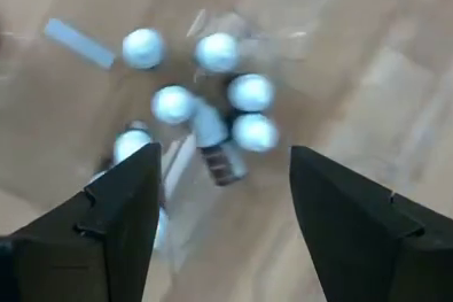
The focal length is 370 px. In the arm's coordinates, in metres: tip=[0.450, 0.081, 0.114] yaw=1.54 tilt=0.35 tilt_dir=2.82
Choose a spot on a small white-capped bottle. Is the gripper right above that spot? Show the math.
Small white-capped bottle: pixel (171, 103)
Where the gripper would land: (202, 134)
Gap right in the picture ≈ -0.017 m
Gap up in the picture ≈ 0.016 m
Picture right, in the arm's axes = (cos(yaw), sin(yaw)) = (cos(1.54), sin(1.54)) = (0.031, 1.000)
Picture up, in the arm's axes = (-sin(yaw), cos(yaw)) = (-1.000, 0.031)
Move = gap right × picture right + gap up × picture up = -0.017 × (0.031, 1.000) + 0.016 × (-1.000, 0.031) = (-0.017, -0.017) m
Goal = tip + move = (0.450, 0.081) + (-0.017, -0.017) = (0.433, 0.064) m
Length of the move = √((-0.017)² + (-0.017)²) = 0.024 m
Lined up (within 0.02 m)? 0.024 ≥ 0.02, so no
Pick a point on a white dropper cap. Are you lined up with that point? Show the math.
White dropper cap: pixel (217, 48)
Where the gripper would land: (202, 134)
Gap right in the picture ≈ 0.009 m
Gap up in the picture ≈ 0.044 m
Picture right, in the arm's axes = (cos(yaw), sin(yaw)) = (cos(1.54), sin(1.54)) = (0.031, 1.000)
Picture up, in the arm's axes = (-sin(yaw), cos(yaw)) = (-1.000, 0.031)
Move = gap right × picture right + gap up × picture up = 0.009 × (0.031, 1.000) + 0.044 × (-1.000, 0.031) = (-0.044, 0.010) m
Goal = tip + move = (0.450, 0.081) + (-0.044, 0.010) = (0.406, 0.091) m
Length of the move = √((-0.044)² + 0.010²) = 0.045 m
Lined up (within 0.02 m)? 0.045 ≥ 0.02, so no
